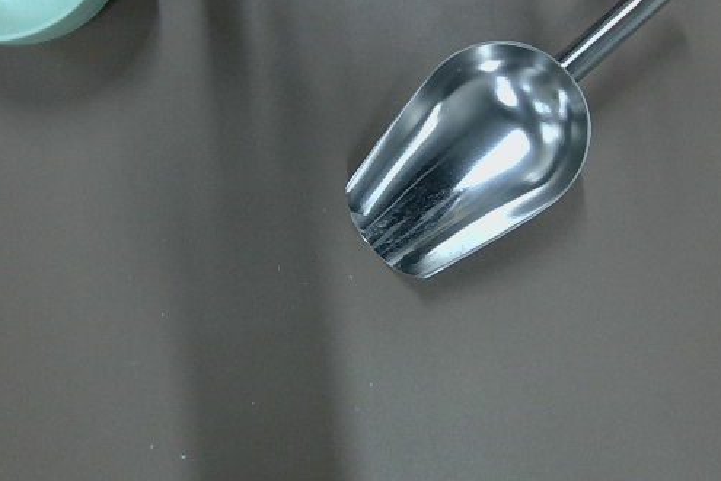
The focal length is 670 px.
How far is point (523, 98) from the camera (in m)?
0.37
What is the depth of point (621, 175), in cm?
39.6
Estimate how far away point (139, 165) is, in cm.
41.1
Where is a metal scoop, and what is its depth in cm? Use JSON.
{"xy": [487, 145], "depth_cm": 37.5}
